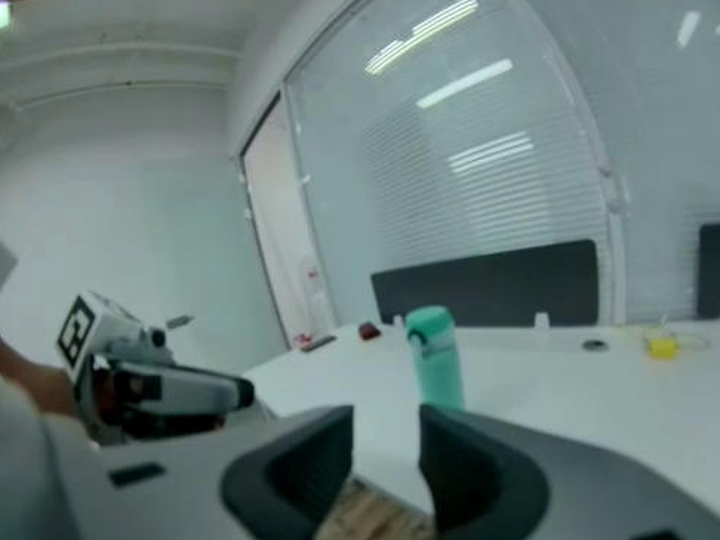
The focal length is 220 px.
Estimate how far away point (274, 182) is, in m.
2.20
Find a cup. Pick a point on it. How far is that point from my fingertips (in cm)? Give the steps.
Where the fingertips would meet: pixel (364, 404), depth ~ 10.7 cm
Cup: pixel (433, 358), depth ~ 26.2 cm
Ahead = object depth - fingertip depth = 26.2 - 10.7 = 15.5 cm
Right of the fingertips ~ 7.4 cm
Down from the fingertips ~ 1.9 cm
Straight-line distance = sqrt(ahead**2 + right**2 + down**2) = sqrt(15.5**2 + 7.4**2 + 1.9**2) = 17.3 cm
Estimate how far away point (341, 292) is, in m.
1.18
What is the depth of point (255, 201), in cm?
205.5
